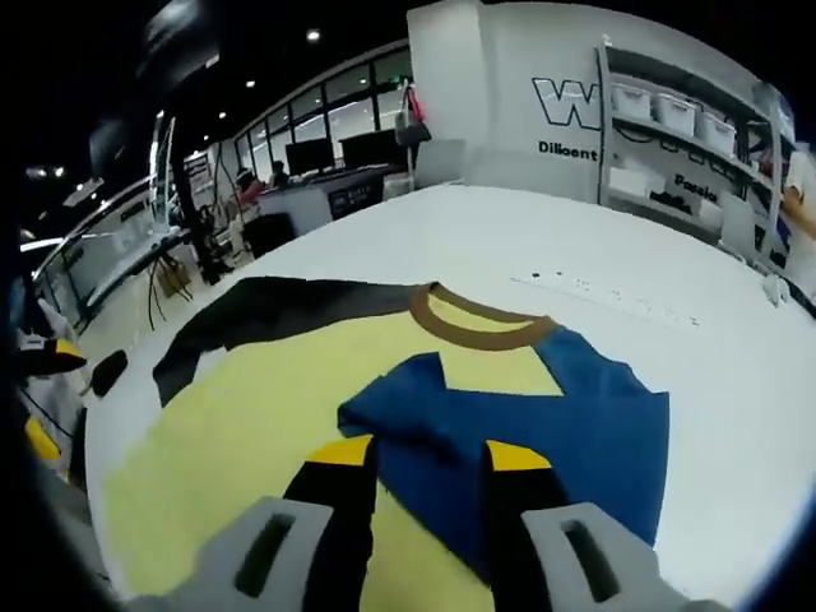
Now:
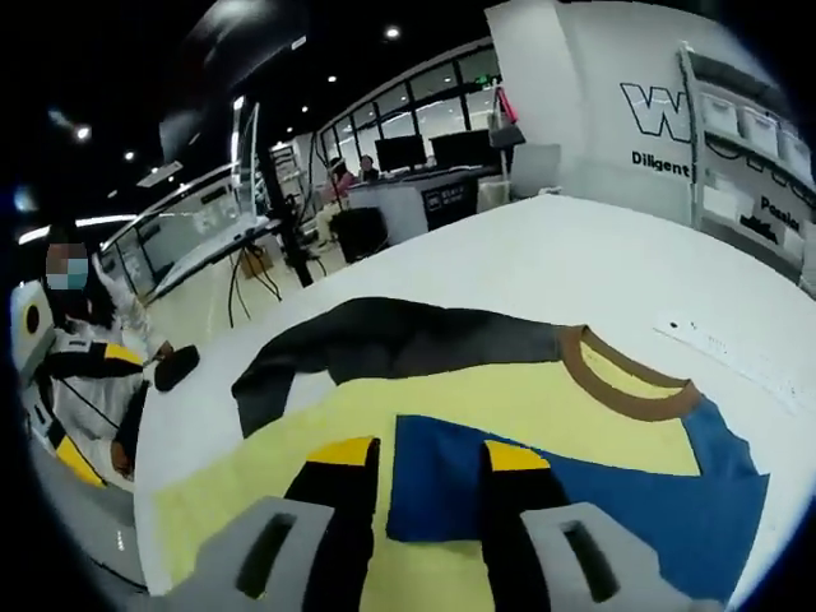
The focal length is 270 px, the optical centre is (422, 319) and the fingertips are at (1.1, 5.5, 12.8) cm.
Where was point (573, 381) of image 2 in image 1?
[418, 326]
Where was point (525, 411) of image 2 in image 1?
[372, 351]
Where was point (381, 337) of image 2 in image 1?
[262, 312]
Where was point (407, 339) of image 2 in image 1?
[281, 310]
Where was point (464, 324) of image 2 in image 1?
[326, 293]
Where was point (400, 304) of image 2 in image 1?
[275, 280]
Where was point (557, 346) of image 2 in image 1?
[406, 300]
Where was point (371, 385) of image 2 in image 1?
[255, 348]
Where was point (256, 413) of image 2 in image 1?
[172, 386]
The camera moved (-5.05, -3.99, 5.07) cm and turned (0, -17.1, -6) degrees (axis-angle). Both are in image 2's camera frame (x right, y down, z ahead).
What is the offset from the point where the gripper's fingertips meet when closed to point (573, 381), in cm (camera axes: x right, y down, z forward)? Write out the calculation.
Same point in image 1: (418, 326)
Lens distortion: too large to triangulate
Depth ≈ 18.1 cm
Right of the camera ≈ 11.6 cm
Down from the camera ≈ 4.8 cm
Offset = (right, down, depth) - fingertips = (11.6, 4.8, 18.1) - (1.1, 5.5, 12.8) = (10.5, -0.7, 5.3) cm
If I closed now, would that point be between the fingertips? no
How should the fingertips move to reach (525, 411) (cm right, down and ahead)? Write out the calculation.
Same point in image 1: (372, 351)
Lens distortion: too large to triangulate
Depth ≈ 17.2 cm
Right of the camera ≈ 7.2 cm
Down from the camera ≈ 6.4 cm
Offset = (right, down, depth) - fingertips = (7.2, 6.4, 17.2) - (1.1, 5.5, 12.8) = (6.1, 0.9, 4.4) cm
If I closed now, would that point be between the fingertips? no
